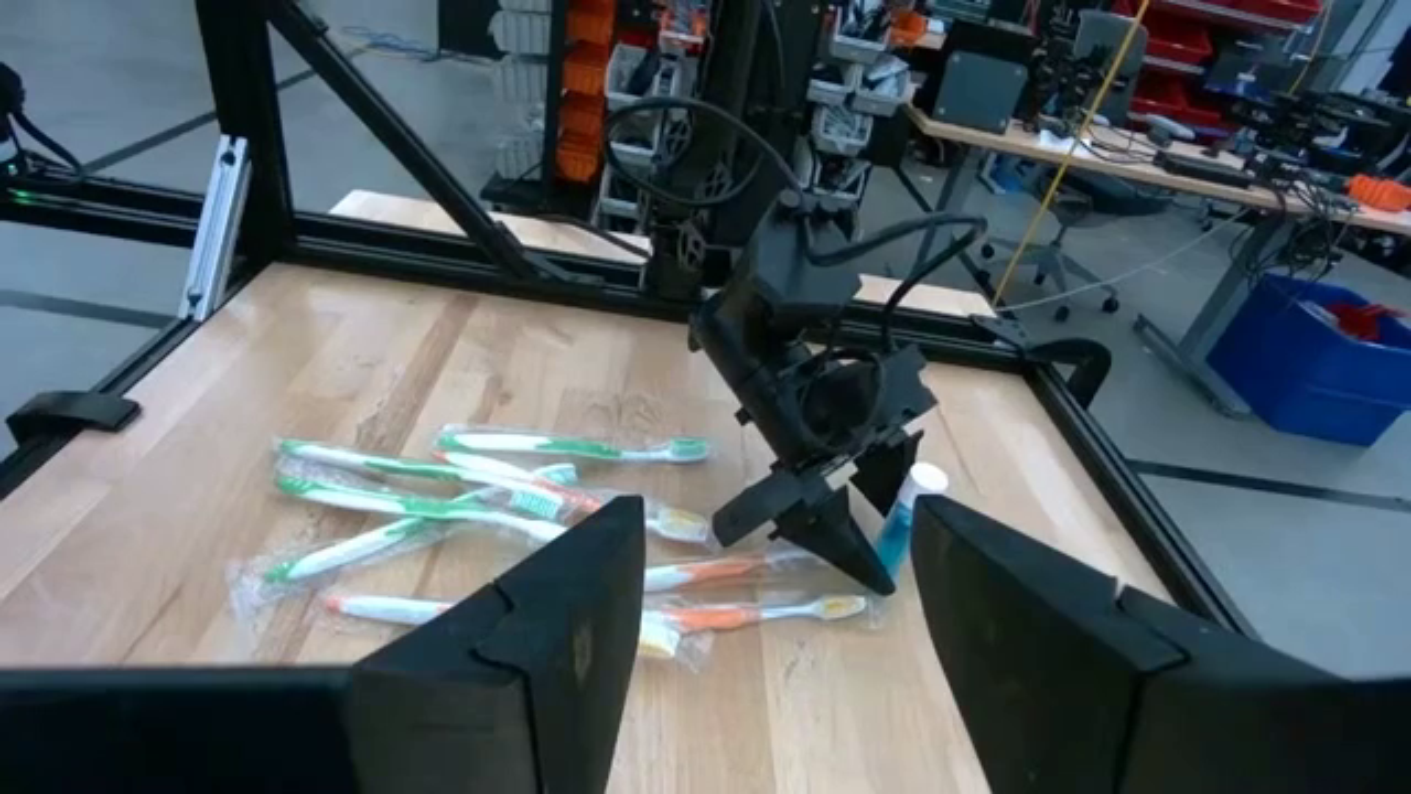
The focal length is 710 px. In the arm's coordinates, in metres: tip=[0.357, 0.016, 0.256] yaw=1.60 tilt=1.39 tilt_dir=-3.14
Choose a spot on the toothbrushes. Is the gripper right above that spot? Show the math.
Toothbrushes: pixel (461, 510)
Spot straight below the gripper: below the picture
Gap right in the picture ≈ -0.126 m
Gap up in the picture ≈ 0.247 m
Picture right, in the arm's axes = (cos(yaw), sin(yaw)) = (cos(1.60), sin(1.60)) = (-0.029, 1.000)
Picture up, in the arm's axes = (-sin(yaw), cos(yaw)) = (-1.000, -0.029)
Move = gap right × picture right + gap up × picture up = -0.126 × (-0.029, 1.000) + 0.247 × (-1.000, -0.029) = (-0.243, -0.133) m
Target = tip + move = (0.357, 0.016) + (-0.243, -0.133) = (0.114, -0.117) m
Length of the move = √((-0.243)² + (-0.133)²) = 0.277 m
Lined up (within 0.02 m)? 0.277 ≥ 0.02, so no
